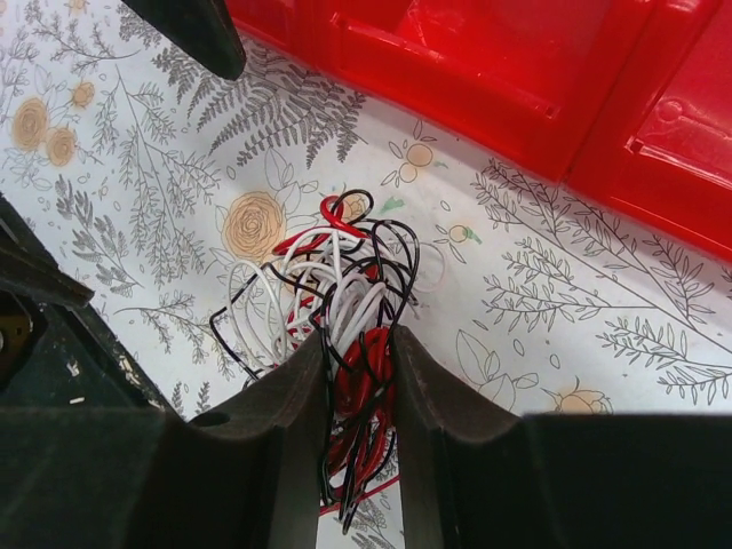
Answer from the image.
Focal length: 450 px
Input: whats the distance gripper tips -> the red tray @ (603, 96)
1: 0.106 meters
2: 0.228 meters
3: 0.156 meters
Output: 1
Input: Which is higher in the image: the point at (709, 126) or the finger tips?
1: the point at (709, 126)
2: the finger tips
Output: 1
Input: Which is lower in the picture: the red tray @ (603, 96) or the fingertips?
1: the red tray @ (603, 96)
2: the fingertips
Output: 2
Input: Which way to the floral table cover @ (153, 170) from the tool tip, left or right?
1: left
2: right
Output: 1
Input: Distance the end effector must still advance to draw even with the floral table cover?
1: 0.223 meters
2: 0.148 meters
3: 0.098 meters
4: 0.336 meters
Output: 2
